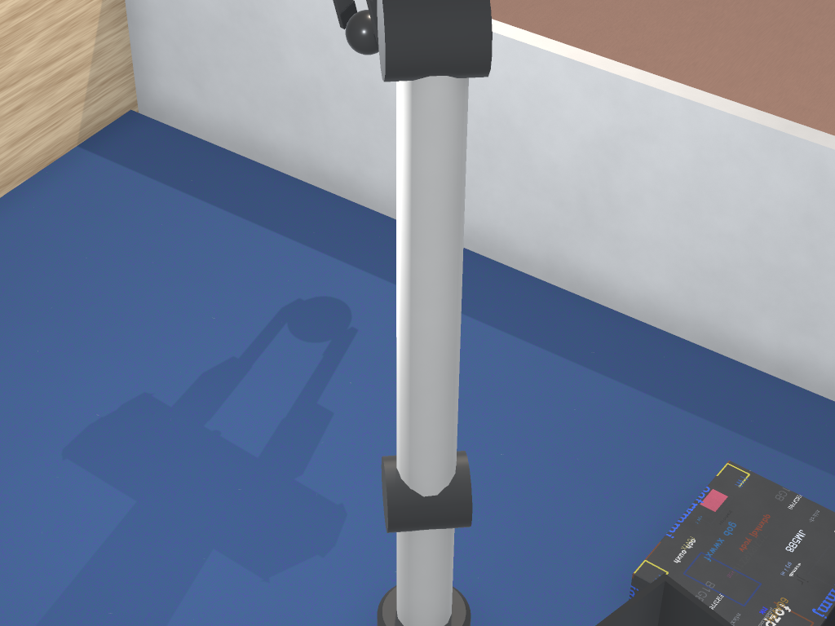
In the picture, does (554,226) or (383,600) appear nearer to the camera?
(383,600)

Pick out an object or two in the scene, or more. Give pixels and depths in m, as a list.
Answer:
- ball [361,33]: 1.534 m

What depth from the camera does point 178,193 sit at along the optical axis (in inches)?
69.70

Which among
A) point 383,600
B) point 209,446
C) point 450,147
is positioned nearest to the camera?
point 450,147

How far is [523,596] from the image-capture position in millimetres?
1343

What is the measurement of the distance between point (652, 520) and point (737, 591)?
0.437 ft

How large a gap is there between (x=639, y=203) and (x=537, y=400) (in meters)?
0.216

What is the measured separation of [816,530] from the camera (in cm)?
134.4

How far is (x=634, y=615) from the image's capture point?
1195 mm

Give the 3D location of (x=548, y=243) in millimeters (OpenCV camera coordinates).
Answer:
(134, -71, 1657)

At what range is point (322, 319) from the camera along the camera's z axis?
5.283 feet

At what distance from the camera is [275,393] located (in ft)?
5.015

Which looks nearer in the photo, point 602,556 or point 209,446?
point 602,556

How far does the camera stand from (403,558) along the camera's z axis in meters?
1.225

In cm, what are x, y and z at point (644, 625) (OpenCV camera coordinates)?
(17.0, 23.5, 121.7)

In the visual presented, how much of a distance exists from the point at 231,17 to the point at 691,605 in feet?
2.846

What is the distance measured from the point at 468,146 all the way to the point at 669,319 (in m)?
0.267

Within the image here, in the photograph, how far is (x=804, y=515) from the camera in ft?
4.450
